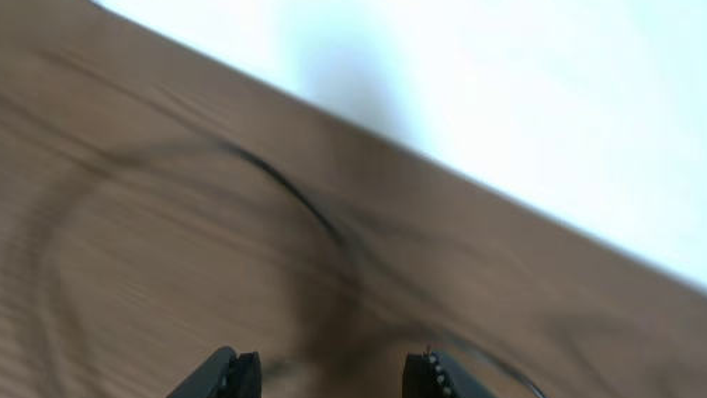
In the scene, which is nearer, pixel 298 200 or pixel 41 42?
pixel 298 200

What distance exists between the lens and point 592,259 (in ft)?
1.330

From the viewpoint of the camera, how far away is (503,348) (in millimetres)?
350

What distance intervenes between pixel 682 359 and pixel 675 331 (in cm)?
2.3

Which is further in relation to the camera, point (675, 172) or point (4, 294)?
point (675, 172)

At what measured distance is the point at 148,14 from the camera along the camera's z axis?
427 mm

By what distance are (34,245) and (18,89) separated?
150 mm

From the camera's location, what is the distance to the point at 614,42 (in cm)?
28.3

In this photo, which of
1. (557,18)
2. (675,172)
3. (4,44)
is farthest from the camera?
(4,44)

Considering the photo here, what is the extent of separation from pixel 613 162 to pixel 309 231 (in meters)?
0.237

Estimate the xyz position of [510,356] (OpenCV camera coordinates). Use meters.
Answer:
(0.119, 0.120, 0.348)

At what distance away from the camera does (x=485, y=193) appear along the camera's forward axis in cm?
41.8

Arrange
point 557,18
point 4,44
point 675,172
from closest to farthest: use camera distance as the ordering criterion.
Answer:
point 557,18
point 675,172
point 4,44

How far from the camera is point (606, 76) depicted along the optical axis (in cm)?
30.1

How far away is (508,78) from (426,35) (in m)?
0.065

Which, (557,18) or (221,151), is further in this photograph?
(221,151)

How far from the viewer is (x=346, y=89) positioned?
403 mm

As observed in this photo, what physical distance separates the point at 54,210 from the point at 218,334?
158 mm

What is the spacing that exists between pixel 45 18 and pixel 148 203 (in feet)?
0.733

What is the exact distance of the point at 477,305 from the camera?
363 mm

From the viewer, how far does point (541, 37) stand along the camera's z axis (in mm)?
298

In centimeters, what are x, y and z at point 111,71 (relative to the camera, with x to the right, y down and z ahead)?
(-21.8, -11.5, 40.3)

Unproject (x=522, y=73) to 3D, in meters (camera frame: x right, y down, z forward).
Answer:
(0.117, -0.087, 0.324)
